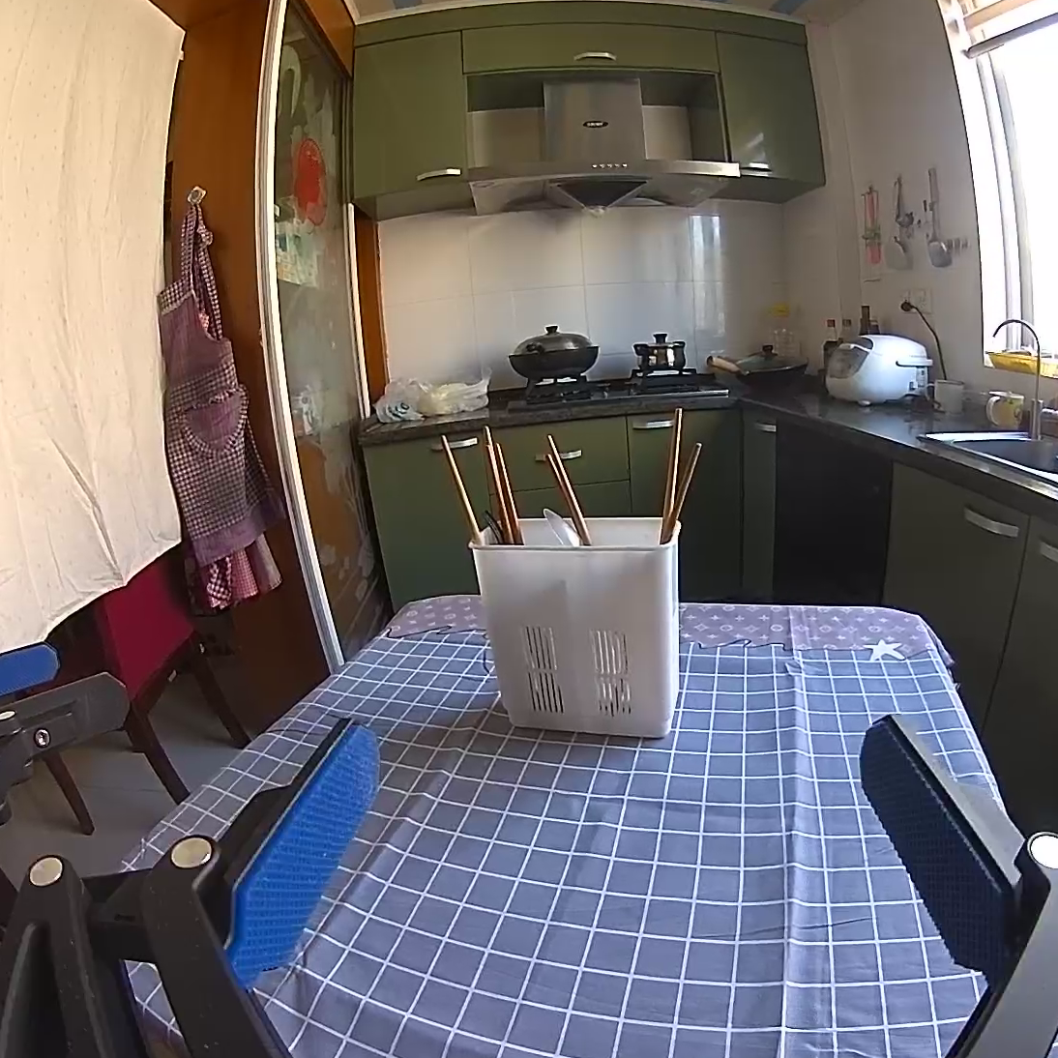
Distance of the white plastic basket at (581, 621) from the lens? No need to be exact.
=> ~41 cm
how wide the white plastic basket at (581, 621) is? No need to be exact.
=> ~14 cm
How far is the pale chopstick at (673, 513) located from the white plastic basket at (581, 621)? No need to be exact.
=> ~10 cm
